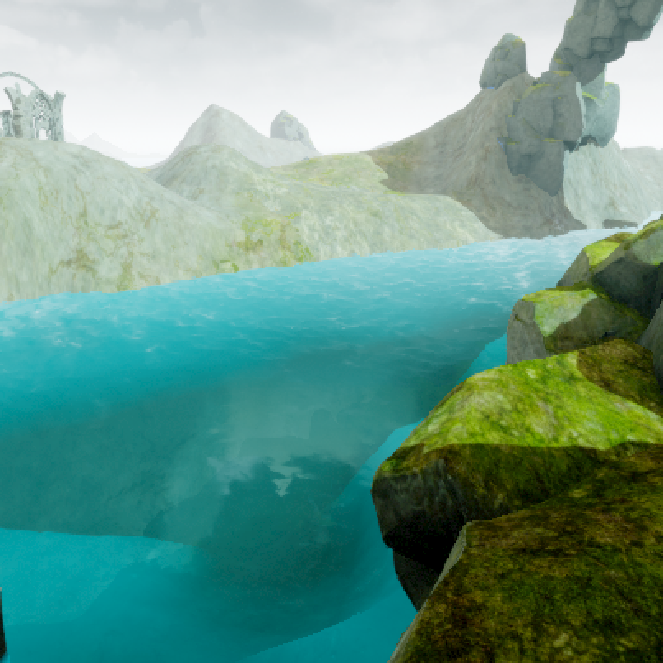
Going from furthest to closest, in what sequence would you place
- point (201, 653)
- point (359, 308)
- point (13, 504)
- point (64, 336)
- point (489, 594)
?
point (359, 308) → point (64, 336) → point (13, 504) → point (201, 653) → point (489, 594)

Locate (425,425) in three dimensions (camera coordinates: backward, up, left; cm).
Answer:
(-861, -142, -147)

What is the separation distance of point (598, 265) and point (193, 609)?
14054 millimetres

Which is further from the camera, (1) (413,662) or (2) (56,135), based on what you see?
(2) (56,135)

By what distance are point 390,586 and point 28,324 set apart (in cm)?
2475

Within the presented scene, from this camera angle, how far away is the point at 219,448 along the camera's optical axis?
83.9 feet

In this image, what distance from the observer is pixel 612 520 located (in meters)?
5.63

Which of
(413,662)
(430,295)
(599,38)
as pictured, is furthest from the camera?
(599,38)

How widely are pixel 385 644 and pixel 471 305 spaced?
1211 inches

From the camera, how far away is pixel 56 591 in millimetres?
13612

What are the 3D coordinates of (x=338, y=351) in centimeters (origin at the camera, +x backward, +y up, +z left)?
(-3362, -105, -39)

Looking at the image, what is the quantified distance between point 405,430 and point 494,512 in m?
13.4

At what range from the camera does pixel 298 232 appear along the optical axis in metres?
37.7

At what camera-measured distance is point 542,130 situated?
46982mm

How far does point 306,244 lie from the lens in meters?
37.5

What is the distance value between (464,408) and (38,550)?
1281 cm

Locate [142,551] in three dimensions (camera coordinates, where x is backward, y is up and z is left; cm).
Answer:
(-1568, -606, 533)

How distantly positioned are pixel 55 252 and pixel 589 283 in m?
27.7

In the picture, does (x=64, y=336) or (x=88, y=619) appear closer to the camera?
(x=88, y=619)

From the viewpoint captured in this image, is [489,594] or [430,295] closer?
[489,594]

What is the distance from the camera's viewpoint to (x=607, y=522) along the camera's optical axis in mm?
5610

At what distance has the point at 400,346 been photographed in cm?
3480

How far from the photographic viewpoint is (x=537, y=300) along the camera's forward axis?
14.0 m
